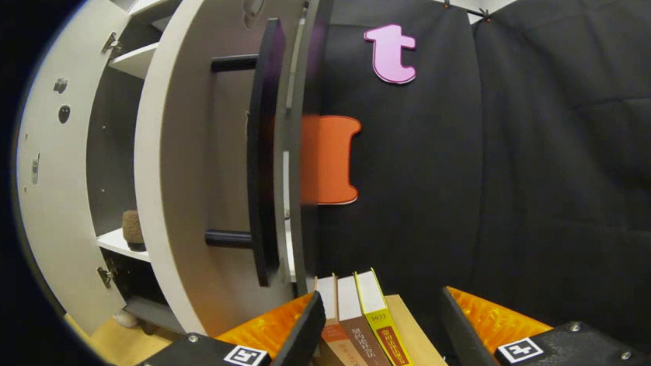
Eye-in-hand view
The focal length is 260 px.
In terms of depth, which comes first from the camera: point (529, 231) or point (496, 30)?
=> point (529, 231)
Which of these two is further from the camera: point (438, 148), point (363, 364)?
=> point (438, 148)
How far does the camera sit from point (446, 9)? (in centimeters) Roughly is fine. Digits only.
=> 78
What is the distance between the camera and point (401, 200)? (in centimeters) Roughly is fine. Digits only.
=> 84
